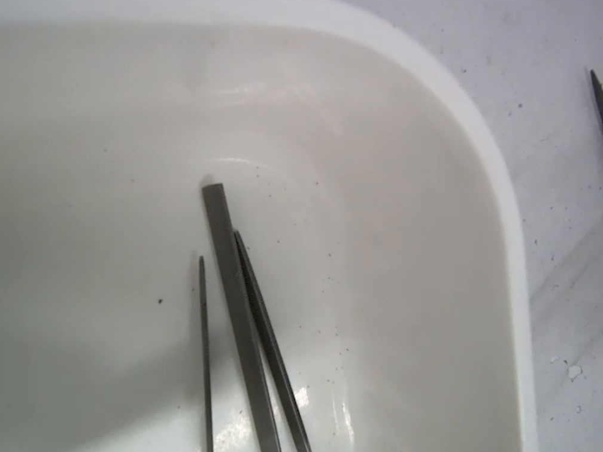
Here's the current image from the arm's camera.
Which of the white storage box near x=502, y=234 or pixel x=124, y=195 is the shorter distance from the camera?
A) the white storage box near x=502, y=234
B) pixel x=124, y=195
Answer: A
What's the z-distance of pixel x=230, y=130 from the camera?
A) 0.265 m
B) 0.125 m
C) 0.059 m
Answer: B
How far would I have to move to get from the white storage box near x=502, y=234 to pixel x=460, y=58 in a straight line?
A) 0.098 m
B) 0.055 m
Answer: A
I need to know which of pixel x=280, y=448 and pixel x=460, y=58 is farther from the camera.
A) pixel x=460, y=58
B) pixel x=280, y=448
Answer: A
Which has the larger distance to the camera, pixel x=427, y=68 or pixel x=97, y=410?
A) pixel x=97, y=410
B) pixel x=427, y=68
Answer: A
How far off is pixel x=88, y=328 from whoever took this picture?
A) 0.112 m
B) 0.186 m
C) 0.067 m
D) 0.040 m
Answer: A
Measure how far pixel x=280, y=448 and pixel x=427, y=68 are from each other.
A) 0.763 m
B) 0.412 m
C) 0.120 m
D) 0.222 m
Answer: C
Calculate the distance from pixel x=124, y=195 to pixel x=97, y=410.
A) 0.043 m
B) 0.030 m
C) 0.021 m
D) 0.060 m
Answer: D
